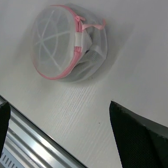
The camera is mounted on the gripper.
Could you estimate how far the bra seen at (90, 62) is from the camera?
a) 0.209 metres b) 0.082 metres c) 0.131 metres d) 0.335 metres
d) 0.335 metres
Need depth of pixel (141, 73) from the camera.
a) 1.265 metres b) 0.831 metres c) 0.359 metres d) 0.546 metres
c) 0.359 metres
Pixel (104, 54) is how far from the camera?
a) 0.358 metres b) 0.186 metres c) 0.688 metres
a) 0.358 metres
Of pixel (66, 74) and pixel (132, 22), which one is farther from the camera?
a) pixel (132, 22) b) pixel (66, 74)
a) pixel (132, 22)
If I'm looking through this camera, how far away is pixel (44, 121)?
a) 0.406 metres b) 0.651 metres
a) 0.406 metres
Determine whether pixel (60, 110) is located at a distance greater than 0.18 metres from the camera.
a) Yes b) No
a) Yes
